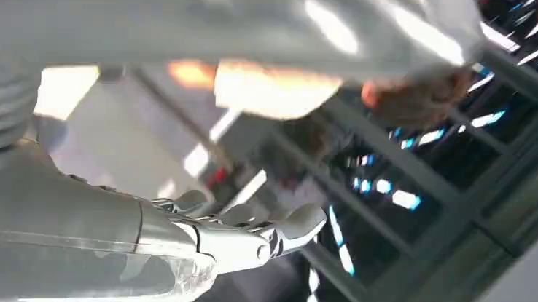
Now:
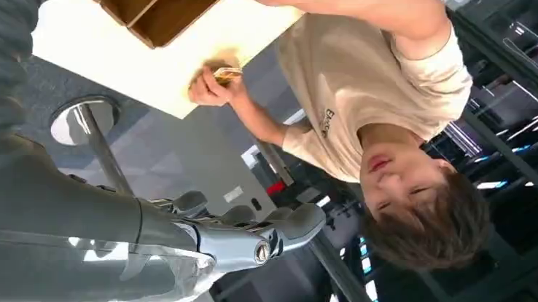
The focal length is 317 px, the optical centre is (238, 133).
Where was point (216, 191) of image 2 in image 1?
[148, 194]
